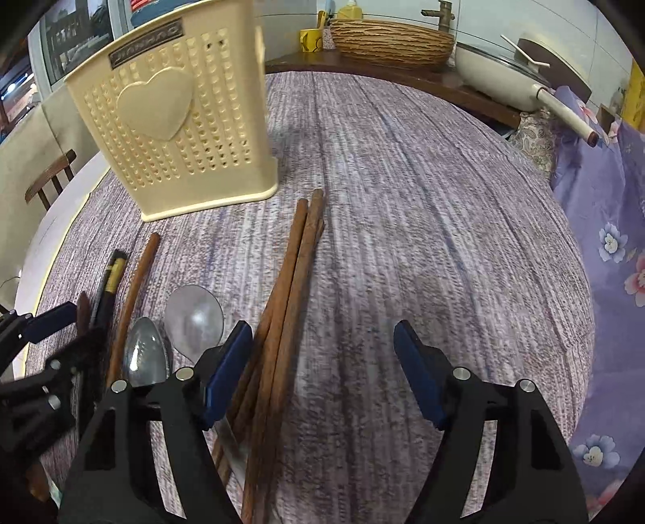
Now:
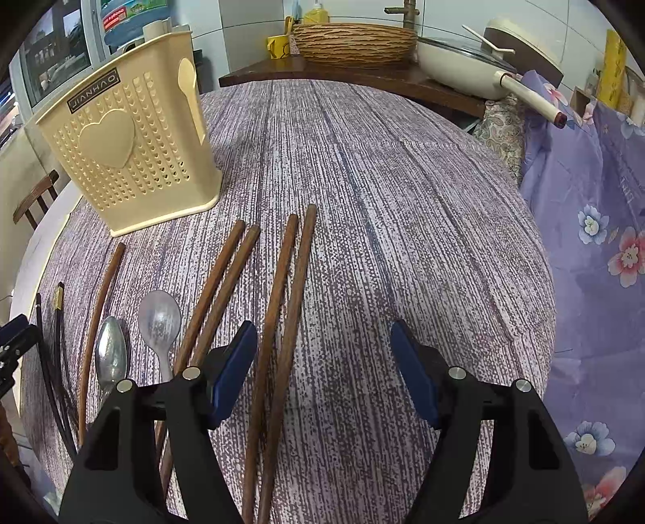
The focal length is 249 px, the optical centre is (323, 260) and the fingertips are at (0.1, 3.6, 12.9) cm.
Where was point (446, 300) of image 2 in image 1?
[516, 311]
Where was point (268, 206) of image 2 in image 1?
[339, 200]
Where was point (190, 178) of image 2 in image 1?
[252, 160]
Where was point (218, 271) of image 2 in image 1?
[286, 270]
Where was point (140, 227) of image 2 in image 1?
[179, 212]
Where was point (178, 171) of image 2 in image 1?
[238, 151]
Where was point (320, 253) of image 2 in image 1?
[402, 257]
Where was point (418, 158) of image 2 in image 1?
[476, 166]
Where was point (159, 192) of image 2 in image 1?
[211, 173]
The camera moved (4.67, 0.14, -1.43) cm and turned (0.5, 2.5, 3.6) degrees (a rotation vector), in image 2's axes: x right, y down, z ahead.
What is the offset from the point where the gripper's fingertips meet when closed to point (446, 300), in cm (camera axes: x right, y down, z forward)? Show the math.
Same point in image 1: (516, 311)
Lens distortion: too large to triangulate
Estimated depth ≈ 14.7 cm
Right of the camera ≈ 8.1 cm
Down from the camera ≈ 2.6 cm
From the fingertips = (right, down, depth) − fingertips = (8.1, 2.6, 14.7) − (0.1, 3.6, 12.9) = (8.0, -1.0, 1.8) cm
Between the fingers? no
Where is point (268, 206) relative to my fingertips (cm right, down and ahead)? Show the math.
Same point in image 1: (339, 200)
Lens distortion: small
With the camera's turn undone = (339, 200) rotated by (-0.5, -2.5, -3.6) degrees = (324, 202)
Disparity in x = 324 − 268 = 56 px
Pixels from centre = 324 − 323 = 1 px
Depth = (focal length × move right − pixels from centre × move ahead) / disparity = (249 × 4.67 − 1 × (-1.43)) / 56 = (1162.83 − (-1.43)) / 56 = 1164.26 / 56 = 20.8 cm
Right of the camera ≈ -4.7 cm
Down from the camera ≈ -4.6 cm
From the fingertips = (right, down, depth) − fingertips = (-4.7, -4.6, 20.8) − (0.1, 3.6, 12.9) = (-4.8, -8.2, 7.9) cm
Between the fingers? no
